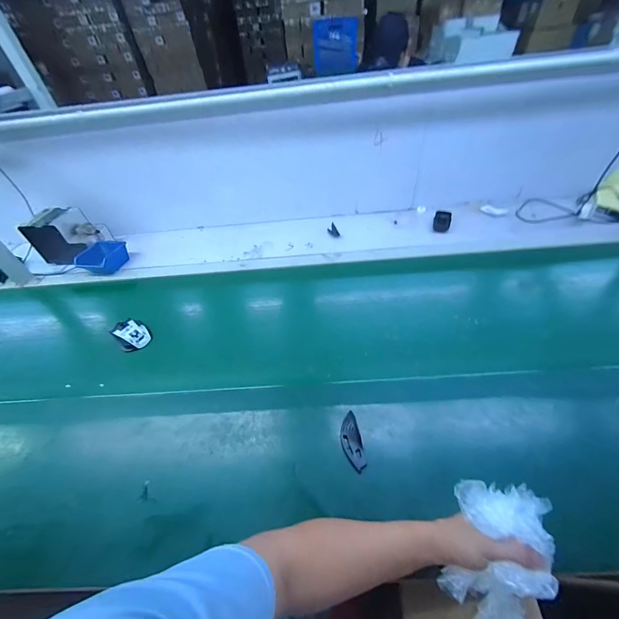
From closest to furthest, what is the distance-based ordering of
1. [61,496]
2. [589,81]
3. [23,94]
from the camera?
[61,496] → [589,81] → [23,94]

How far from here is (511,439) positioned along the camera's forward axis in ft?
1.646

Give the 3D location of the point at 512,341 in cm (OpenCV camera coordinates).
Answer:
(45.4, 7.2, 63.7)

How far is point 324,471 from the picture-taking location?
490 millimetres

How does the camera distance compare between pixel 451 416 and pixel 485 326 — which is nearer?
pixel 451 416

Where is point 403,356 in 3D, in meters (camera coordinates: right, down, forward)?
(0.203, 0.101, 0.618)

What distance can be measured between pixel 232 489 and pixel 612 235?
3.874 feet

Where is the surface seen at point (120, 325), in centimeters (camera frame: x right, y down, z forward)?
(-46.7, 4.0, 71.3)

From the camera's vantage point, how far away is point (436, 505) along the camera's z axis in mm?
455

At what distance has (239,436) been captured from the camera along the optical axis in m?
0.539

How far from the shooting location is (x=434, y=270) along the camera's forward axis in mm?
769

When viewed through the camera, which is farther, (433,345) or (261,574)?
(433,345)

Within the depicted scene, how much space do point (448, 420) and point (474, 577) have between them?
0.222 meters

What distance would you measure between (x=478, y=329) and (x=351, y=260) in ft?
1.251

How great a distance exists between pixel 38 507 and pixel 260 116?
108.7 centimetres

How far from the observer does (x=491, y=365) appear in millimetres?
594

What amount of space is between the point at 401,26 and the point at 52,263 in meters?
1.669

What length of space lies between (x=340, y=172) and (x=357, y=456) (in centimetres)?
86.7

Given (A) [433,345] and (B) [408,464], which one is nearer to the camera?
(B) [408,464]

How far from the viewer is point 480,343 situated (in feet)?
2.078

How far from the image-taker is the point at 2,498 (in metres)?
0.511

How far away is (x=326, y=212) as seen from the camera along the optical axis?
3.462 ft

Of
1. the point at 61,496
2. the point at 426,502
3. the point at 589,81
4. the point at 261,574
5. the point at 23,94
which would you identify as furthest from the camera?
the point at 23,94
